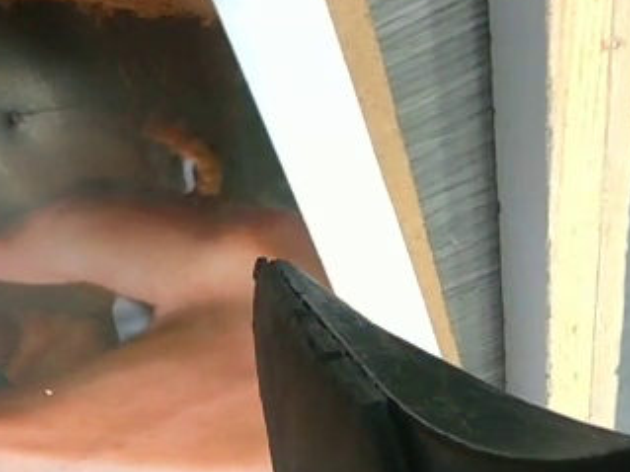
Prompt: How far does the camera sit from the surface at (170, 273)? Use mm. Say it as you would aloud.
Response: One hundred sixty-six millimetres

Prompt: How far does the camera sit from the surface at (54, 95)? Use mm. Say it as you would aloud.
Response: One hundred thirty-three millimetres

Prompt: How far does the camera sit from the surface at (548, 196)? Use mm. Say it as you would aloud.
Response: One hundred sixty-one millimetres

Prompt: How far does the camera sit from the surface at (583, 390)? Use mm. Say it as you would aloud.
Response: Two hundred four millimetres

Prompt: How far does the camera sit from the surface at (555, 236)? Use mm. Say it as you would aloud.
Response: One hundred sixty-seven millimetres

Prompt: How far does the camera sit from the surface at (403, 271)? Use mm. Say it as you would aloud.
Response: One hundred eighty-three millimetres

